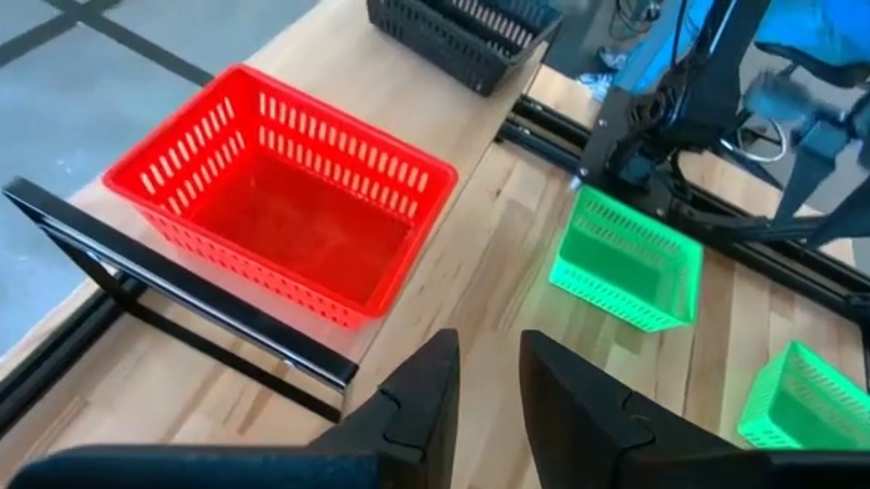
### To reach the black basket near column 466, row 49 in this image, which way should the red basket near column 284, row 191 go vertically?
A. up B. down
A.

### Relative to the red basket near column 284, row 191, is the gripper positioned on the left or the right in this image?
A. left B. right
B.

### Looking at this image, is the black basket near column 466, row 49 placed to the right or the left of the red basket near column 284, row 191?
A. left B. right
B.

